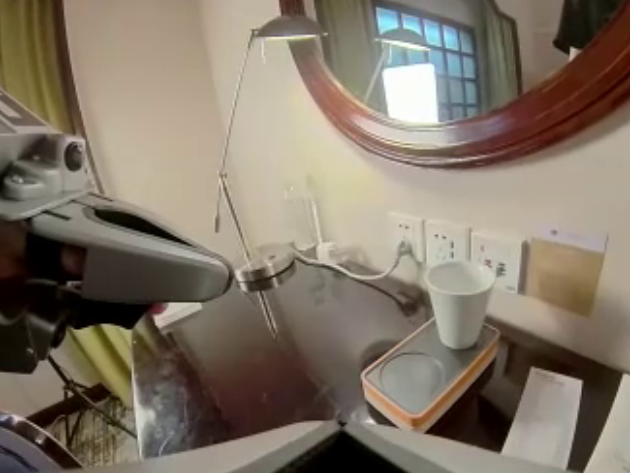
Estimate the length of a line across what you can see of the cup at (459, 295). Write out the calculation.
Actual span ≈ 11.5 cm
Opposite edges: (459, 260), (459, 349)
Span in pixels = 349 - 260 = 89 px
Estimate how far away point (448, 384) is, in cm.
31.2
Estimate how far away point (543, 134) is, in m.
0.28
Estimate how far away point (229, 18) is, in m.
0.82
